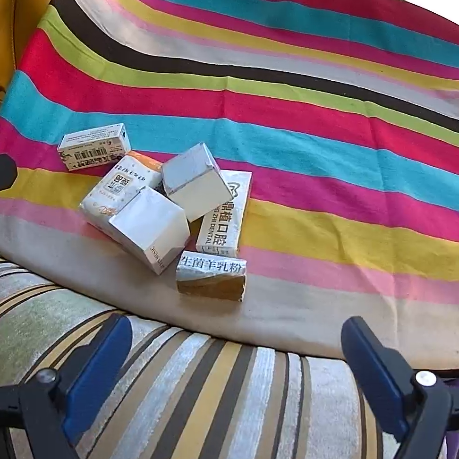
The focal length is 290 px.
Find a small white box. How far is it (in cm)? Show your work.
Location: (194, 183)
Edges: (168, 197), (219, 168)
Size in the image = √((219 − 168)² + (197 − 168)²) = 59 px
Actual size ≈ 4.1 cm
Depth = focal length × actual size / size in the image = 290 × 4.1 / 59 = 20.2 cm
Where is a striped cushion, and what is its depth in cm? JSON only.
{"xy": [218, 446], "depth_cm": 10.0}
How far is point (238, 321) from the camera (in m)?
0.193
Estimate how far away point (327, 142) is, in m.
0.290
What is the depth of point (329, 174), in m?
0.264
